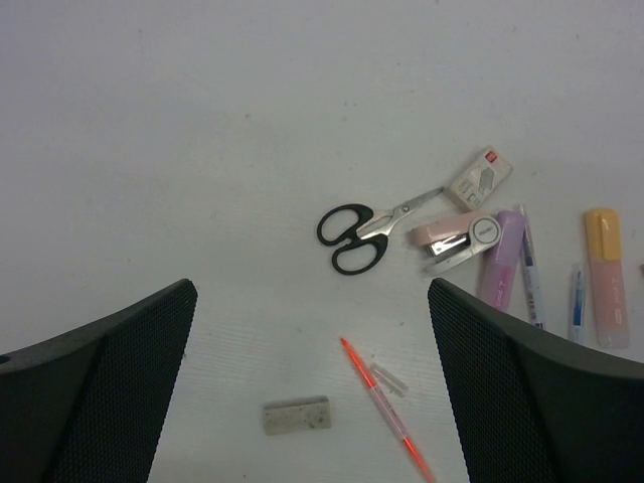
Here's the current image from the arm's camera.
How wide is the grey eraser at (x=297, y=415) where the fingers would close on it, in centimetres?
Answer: Roughly 2.4 centimetres.
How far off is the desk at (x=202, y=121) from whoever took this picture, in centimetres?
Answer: Approximately 34.0 centimetres.
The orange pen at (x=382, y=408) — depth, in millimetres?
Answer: Looks like 318 millimetres.
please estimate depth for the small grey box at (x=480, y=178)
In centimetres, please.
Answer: Roughly 32.6 centimetres.
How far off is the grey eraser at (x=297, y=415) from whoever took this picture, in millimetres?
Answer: I'd estimate 310 millimetres.
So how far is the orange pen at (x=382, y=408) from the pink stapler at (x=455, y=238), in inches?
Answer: Around 5.9 inches, point to point.
